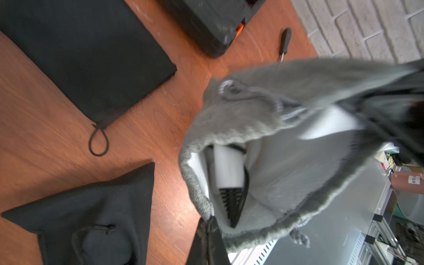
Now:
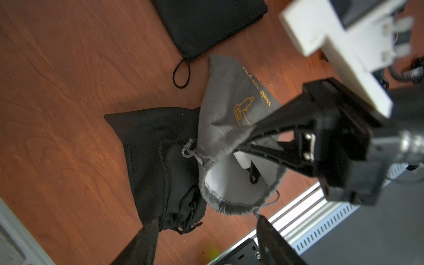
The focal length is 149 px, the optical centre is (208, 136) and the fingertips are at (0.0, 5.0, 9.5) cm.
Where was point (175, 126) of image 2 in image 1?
[96, 206]
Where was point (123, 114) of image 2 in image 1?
[27, 206]
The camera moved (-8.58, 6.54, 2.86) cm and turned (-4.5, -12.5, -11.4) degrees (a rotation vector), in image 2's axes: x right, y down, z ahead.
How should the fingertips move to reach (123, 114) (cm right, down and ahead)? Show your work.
In image 1: (27, 206)
Lens distortion: small, but non-square pixels can throw off triangulation
Estimated depth ≈ 26.2 cm
Right of the camera ≈ -15.0 cm
Down from the camera ≈ -3.7 cm
From the fingertips = (right, down, depth) − fingertips = (-15.0, -3.7, 26.2) − (0.0, 5.0, 9.5) = (-15.0, -8.7, 16.7) cm
Is that point where the fingertips would close? no
